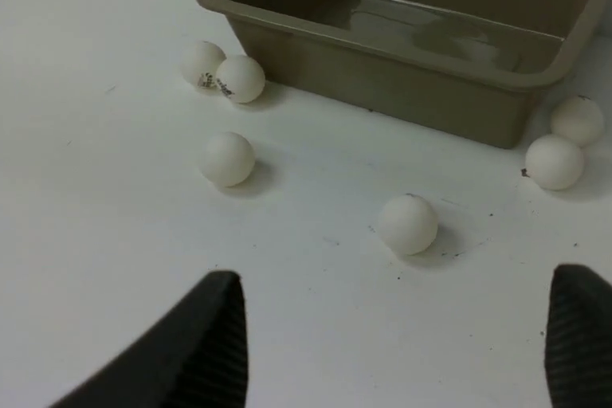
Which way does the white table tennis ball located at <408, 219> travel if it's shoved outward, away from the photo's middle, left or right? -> right
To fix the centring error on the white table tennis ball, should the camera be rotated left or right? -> right
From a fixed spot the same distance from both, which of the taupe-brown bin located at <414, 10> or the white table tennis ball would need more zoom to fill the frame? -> the white table tennis ball
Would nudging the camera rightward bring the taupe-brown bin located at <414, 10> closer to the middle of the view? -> yes
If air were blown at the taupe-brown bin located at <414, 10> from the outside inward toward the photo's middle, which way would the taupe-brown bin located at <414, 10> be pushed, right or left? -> left
